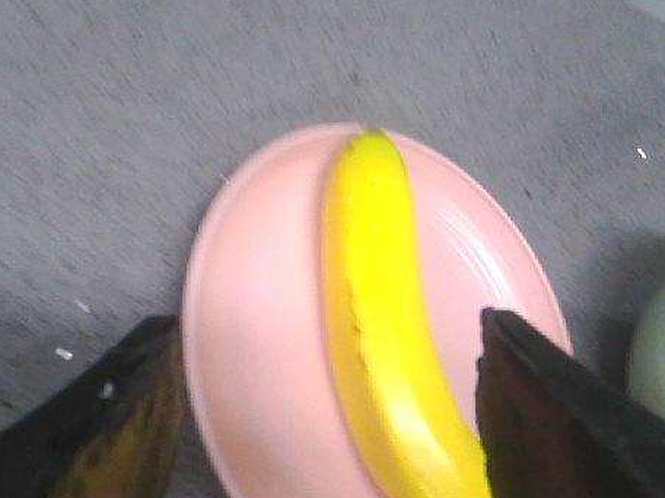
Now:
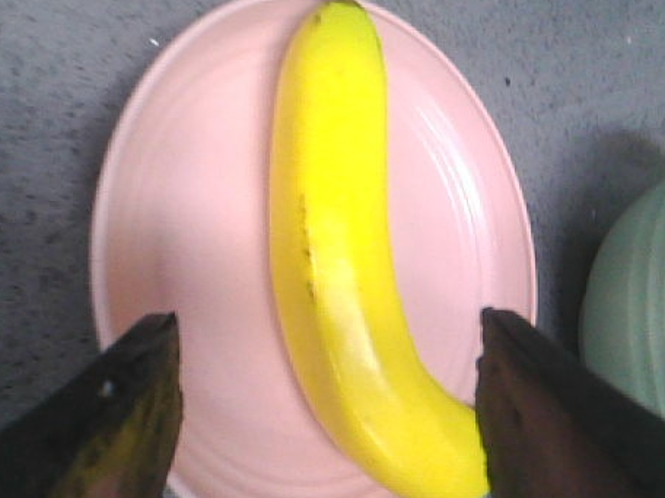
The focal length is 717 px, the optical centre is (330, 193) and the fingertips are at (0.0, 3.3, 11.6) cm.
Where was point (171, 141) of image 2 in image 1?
[242, 252]
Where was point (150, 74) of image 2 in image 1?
[223, 196]
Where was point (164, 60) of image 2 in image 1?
[230, 186]
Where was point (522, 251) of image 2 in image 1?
[557, 336]
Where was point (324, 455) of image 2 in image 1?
out of view
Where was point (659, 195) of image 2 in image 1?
out of view
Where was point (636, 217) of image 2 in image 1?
[660, 300]
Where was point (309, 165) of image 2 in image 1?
[353, 258]
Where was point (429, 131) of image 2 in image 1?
[458, 235]
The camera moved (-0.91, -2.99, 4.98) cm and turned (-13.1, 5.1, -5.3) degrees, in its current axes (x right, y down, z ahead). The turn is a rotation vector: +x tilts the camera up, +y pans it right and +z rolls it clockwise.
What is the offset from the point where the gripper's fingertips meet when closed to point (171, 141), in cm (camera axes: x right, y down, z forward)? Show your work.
Match in image 1: (242, 252)
Lens distortion: small
Without the rotation = (242, 252) rotated by (13.1, -5.1, 5.3) degrees = (178, 75)
Parallax in y = 75 - 141 = -66 px
Pixels from centre = 75 - 193 = -118 px
Depth = (focal length * move down - pixels from centre * move ahead) / parallax = (717 * (-2.99) - (-118) * 4.98) / (-66) = (-2143.83 - (-587.64)) / (-66) = -1556.19 / (-66) = 23.6 cm
Right of the camera = (x - centre x) * depth / focal length = (171 - 330) * 23.6 / 717 = -5.2 cm
Down from the camera = (y - centre y) * depth / focal length = (141 - 193) * 23.6 / 717 = -1.7 cm
Offset = (right, down, depth) - fingertips = (-5.2, -1.7, 23.6) - (0.0, 3.3, 11.6) = (-5.2, -5.0, 12.0) cm
Would the fingertips close on that exact spot? no
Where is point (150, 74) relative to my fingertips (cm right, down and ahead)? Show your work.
Match in image 1: (223, 196)
Lens distortion: small
Without the rotation = (223, 196) rotated by (13.1, -5.1, 5.3) degrees = (161, 14)
Parallax in y = 14 - 74 = -60 px
Pixels from centre = 14 - 193 = -179 px
Depth = (focal length * move down - pixels from centre * move ahead) / parallax = (717 * (-2.99) - (-179) * 4.98) / (-60) = (-2143.83 - (-891.42)) / (-60) = -1252.41 / (-60) = 20.9 cm
Right of the camera = (x - centre x) * depth / focal length = (150 - 330) * 20.9 / 717 = -5.2 cm
Down from the camera = (y - centre y) * depth / focal length = (74 - 193) * 20.9 / 717 = -3.5 cm
Offset = (right, down, depth) - fingertips = (-5.2, -3.5, 20.9) - (0.0, 3.3, 11.6) = (-5.2, -6.8, 9.3) cm
Would the fingertips close on that exact spot? no
